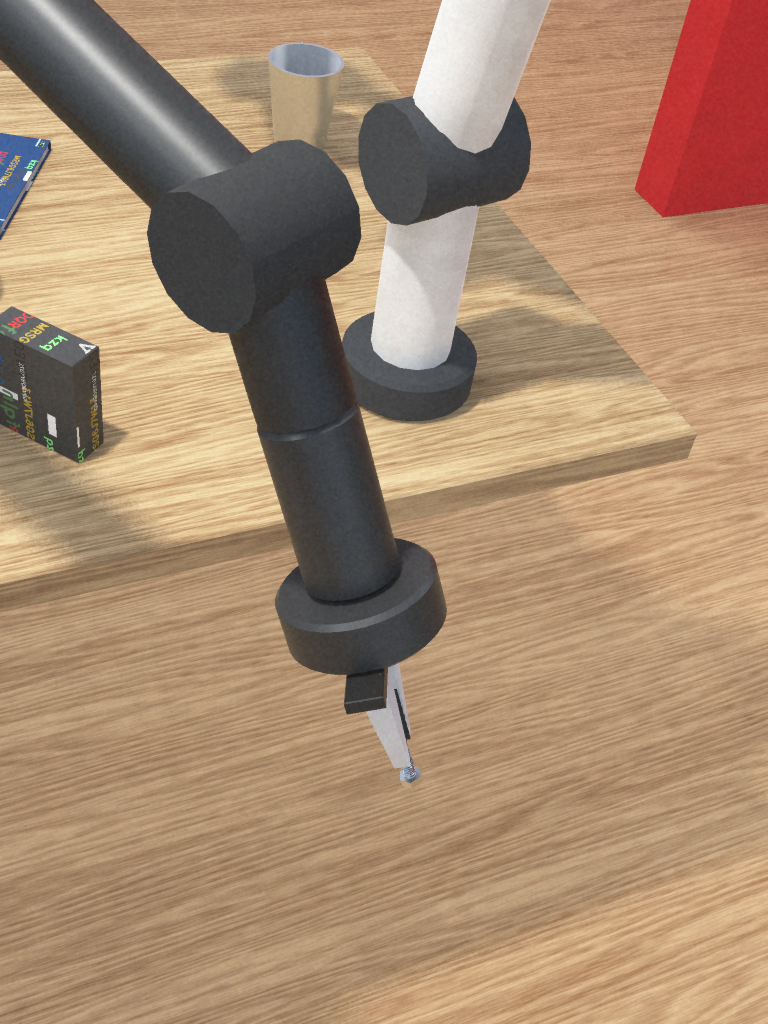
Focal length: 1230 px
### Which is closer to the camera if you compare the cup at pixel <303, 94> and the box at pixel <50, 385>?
The box

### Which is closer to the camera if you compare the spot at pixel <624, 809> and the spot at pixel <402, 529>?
The spot at pixel <624, 809>

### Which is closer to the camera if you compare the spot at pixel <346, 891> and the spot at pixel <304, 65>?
The spot at pixel <304, 65>

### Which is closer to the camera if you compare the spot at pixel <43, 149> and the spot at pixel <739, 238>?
The spot at pixel <43, 149>

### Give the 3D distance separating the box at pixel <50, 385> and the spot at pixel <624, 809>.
1.13 meters

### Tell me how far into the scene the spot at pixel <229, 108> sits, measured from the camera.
1.24 meters

